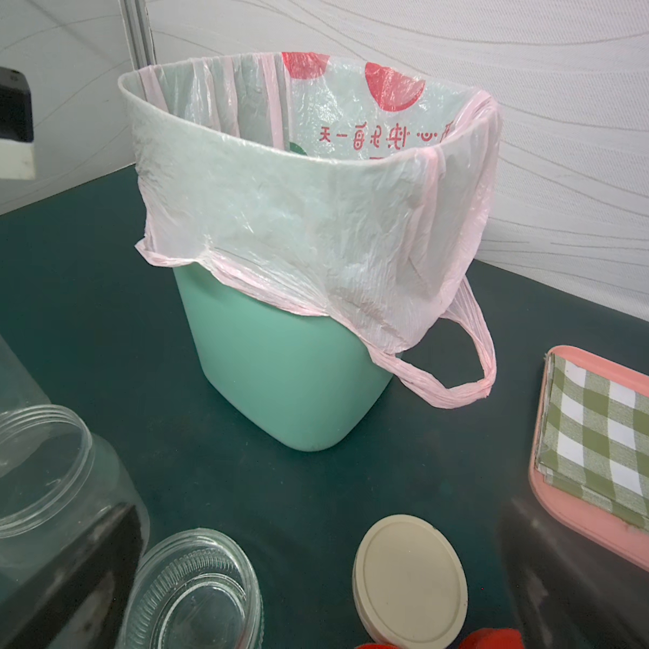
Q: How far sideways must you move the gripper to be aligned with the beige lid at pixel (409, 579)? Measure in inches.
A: Right 2.7 in
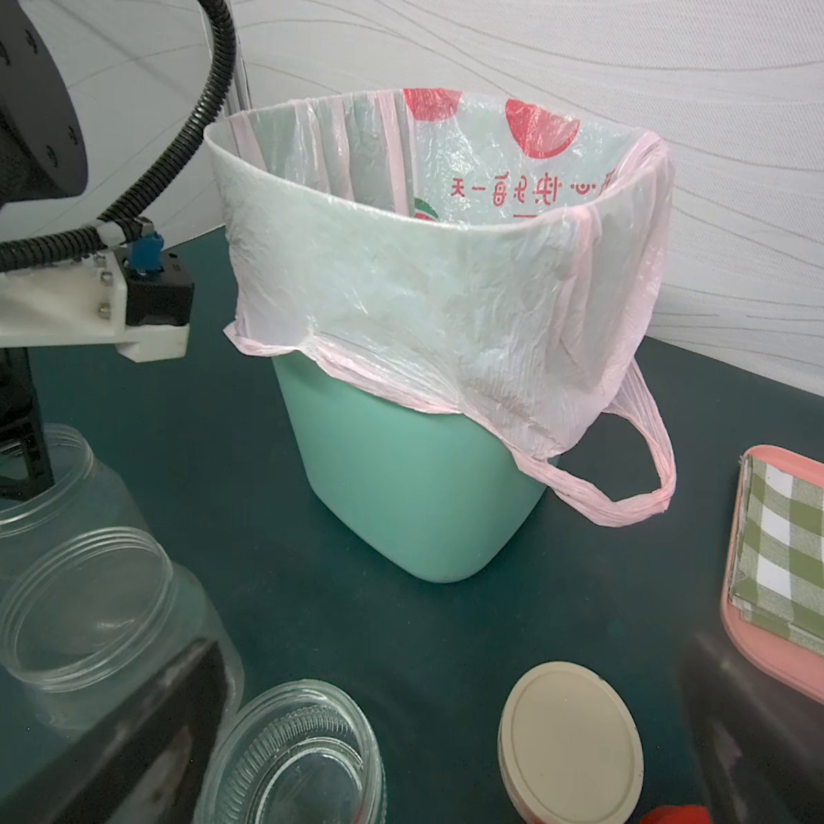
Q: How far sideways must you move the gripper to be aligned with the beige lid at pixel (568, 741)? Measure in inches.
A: Right 2.7 in
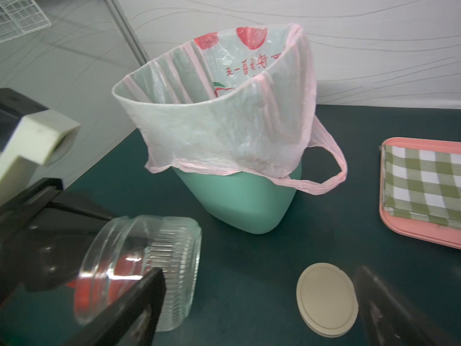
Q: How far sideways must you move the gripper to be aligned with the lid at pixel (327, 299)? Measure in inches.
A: Right 3.7 in
